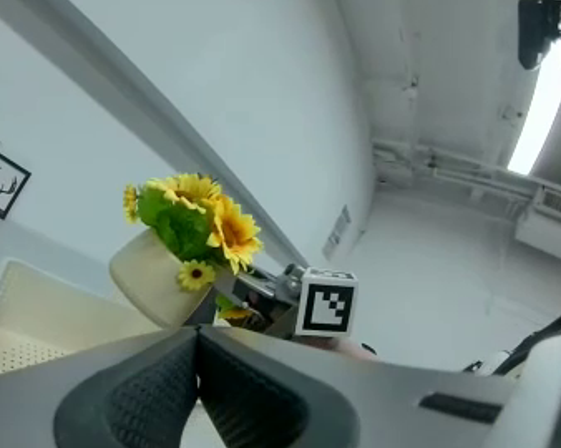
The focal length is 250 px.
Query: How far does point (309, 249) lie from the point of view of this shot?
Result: 89.7 in
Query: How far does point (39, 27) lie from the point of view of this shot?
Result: 16.2 in
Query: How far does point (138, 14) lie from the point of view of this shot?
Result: 22.6 in
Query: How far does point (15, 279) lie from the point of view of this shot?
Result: 9.6 in
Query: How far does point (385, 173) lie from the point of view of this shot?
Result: 127.2 in
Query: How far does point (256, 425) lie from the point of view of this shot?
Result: 3.0 in
